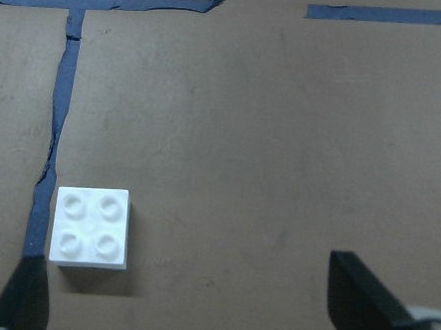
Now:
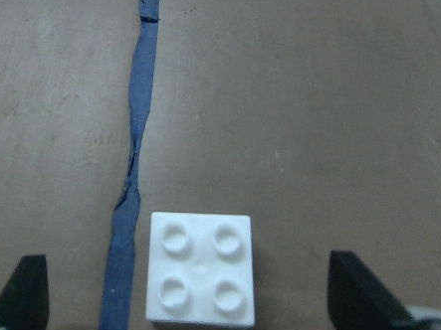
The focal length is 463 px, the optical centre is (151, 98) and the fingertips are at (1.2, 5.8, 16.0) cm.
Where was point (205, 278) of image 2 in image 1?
[92, 233]
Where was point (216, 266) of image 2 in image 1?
[101, 224]
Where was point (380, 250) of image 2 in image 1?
[225, 216]
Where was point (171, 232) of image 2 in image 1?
[71, 200]
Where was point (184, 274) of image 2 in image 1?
[78, 230]
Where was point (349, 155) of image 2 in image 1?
[212, 147]
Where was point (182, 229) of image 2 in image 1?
[79, 198]
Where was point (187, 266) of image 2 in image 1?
[80, 224]
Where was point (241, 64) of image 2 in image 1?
[141, 76]
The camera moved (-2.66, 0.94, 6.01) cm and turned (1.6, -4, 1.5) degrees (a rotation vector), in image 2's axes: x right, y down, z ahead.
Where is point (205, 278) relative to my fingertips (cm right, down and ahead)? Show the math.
In image 1: (92, 233)
Lens distortion: small
Corrected for the turn = (92, 233) rotated by (-1.6, 4, -1.5) degrees = (128, 247)
Parallax in x = 128 - 205 = -77 px
Pixels from centre = 128 - 151 = -23 px
Depth = (focal length * move right - pixels from centre * move ahead) / parallax = (463 * (-2.66) - (-23) * 6.01) / (-77) = (-1231.58 - (-138.23)) / (-77) = -1093.35 / (-77) = 14.2 cm
Right of the camera = (x - centre x) * depth / focal length = (205 - 151) * 14.2 / 463 = 1.7 cm
Down from the camera = (y - centre y) * depth / focal length = (278 - 98) * 14.2 / 463 = 5.5 cm
From the fingertips = (right, down, depth) - fingertips = (1.7, 5.5, 14.2) - (1.2, 5.8, 16.0) = (0.5, -0.3, -1.8) cm
Would the fingertips close on that exact spot? yes
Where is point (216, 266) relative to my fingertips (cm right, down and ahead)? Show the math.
In image 1: (101, 224)
Lens distortion: small
Corrected for the turn = (101, 224) rotated by (-1.6, 4, -1.5) degrees = (137, 238)
Parallax in x = 137 - 216 = -79 px
Pixels from centre = 137 - 151 = -14 px
Depth = (focal length * move right - pixels from centre * move ahead) / parallax = (463 * (-2.66) - (-14) * 6.01) / (-79) = (-1231.58 - (-84.14)) / (-79) = -1147.44 / (-79) = 14.5 cm
Right of the camera = (x - centre x) * depth / focal length = (216 - 151) * 14.5 / 463 = 2.0 cm
Down from the camera = (y - centre y) * depth / focal length = (266 - 98) * 14.5 / 463 = 5.3 cm
From the fingertips = (right, down, depth) - fingertips = (2.0, 5.3, 14.5) - (1.2, 5.8, 16.0) = (0.8, -0.5, -1.5) cm
Would the fingertips close on that exact spot? yes
